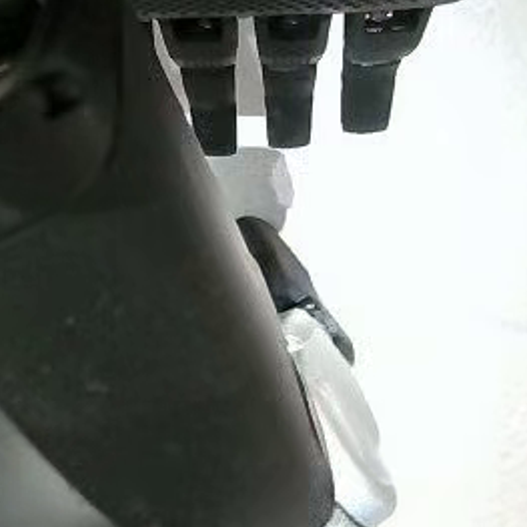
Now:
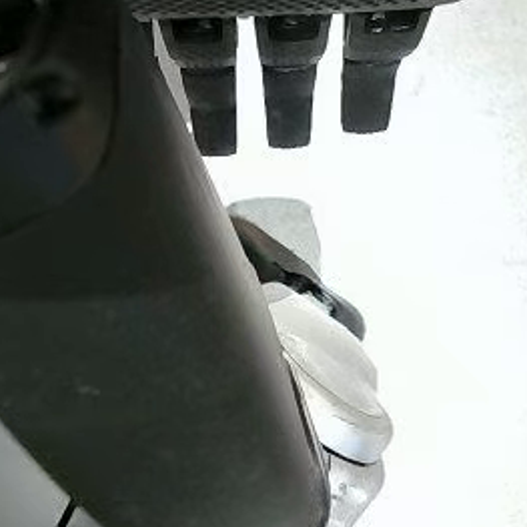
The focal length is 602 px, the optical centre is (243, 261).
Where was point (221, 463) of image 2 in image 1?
on the gripper
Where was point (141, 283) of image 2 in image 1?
on the gripper
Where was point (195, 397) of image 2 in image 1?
on the gripper
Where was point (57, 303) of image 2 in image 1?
on the gripper
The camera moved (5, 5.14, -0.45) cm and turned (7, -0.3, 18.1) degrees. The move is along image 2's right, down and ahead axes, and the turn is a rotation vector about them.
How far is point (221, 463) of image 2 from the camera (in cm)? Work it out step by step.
Same point in image 1: it moves with the camera, so can't triangulate
Depth by eye ≈ 8.2 cm
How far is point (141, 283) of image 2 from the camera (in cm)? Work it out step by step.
Same point in image 1: it moves with the camera, so can't triangulate
Depth by eye ≈ 5.9 cm
